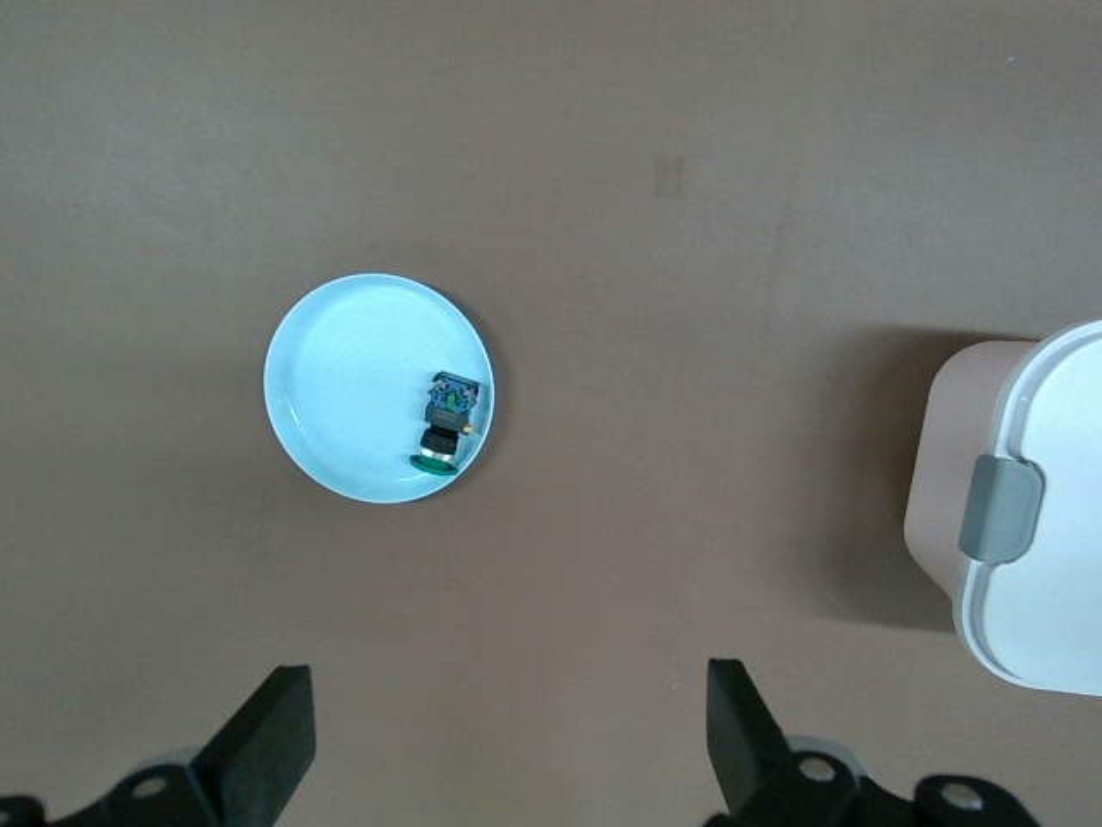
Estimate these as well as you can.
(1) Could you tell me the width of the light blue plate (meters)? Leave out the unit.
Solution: 0.183
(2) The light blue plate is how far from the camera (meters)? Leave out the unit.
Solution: 0.541
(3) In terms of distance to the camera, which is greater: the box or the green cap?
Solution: green cap
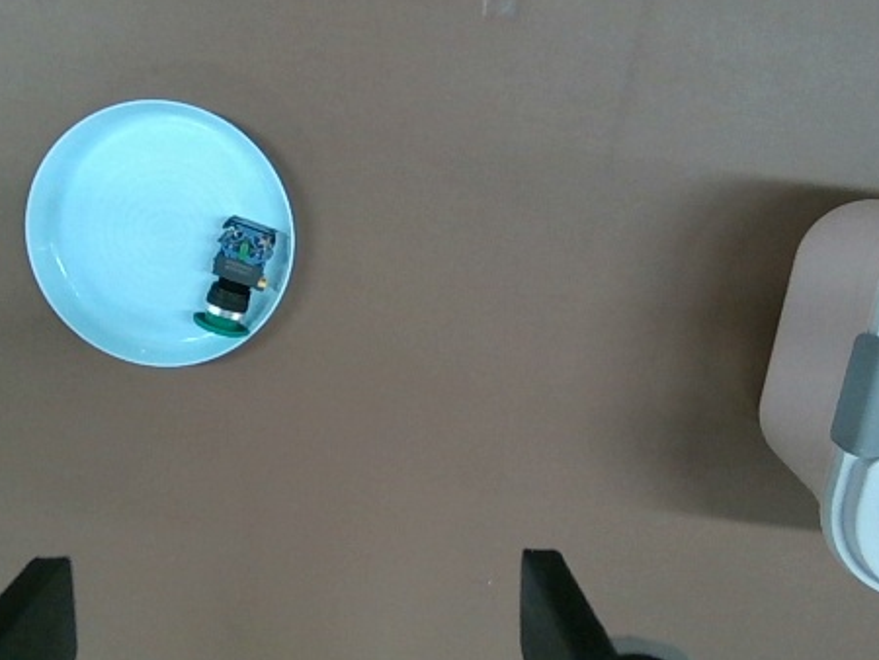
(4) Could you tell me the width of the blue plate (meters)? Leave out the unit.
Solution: 0.184
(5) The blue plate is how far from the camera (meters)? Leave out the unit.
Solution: 0.527
